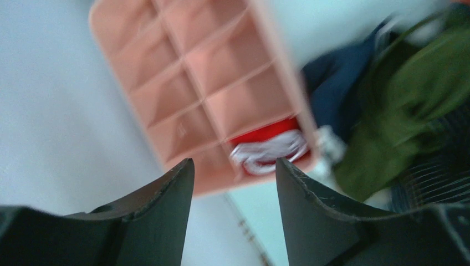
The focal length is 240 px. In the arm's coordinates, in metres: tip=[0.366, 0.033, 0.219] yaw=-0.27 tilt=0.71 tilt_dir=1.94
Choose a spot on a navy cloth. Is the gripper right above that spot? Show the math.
Navy cloth: pixel (333, 72)
Where the gripper would land: (293, 114)
Error right in the picture: about 0.036 m
Error up in the picture: about 0.047 m
Picture right, in the arm's axes = (cos(yaw), sin(yaw)) = (cos(-0.27), sin(-0.27)) = (0.964, -0.267)
Picture up, in the arm's axes = (-sin(yaw), cos(yaw)) = (0.267, 0.964)
Move = error right * picture right + error up * picture up = 0.036 * (0.964, -0.267) + 0.047 * (0.267, 0.964) = (0.047, 0.036) m
New position = tip + move = (0.366, 0.033) + (0.047, 0.036) = (0.413, 0.069) m
Distance to move = sqrt(0.047^2 + 0.036^2) = 0.059 m
Lined up (within 0.02 m)? 0.059 >= 0.02, so no
